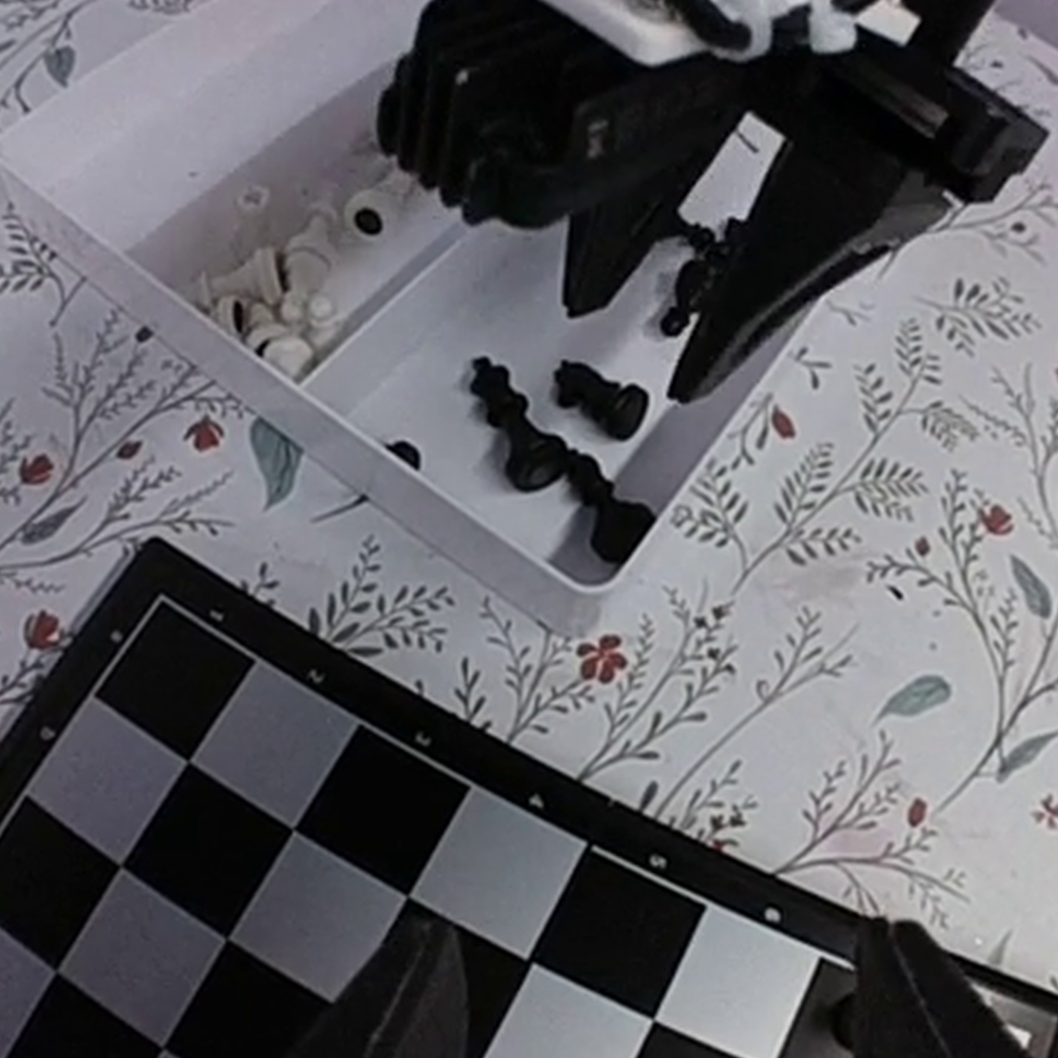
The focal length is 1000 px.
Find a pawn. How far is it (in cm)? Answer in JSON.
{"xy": [612, 404], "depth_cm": 30.3}
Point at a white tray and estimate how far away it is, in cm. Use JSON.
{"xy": [252, 89], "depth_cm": 35.7}
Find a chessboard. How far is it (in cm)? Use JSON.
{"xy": [214, 811], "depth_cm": 21.3}
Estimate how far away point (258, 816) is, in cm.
21.5
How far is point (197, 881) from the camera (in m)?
0.203
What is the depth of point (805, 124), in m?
0.181
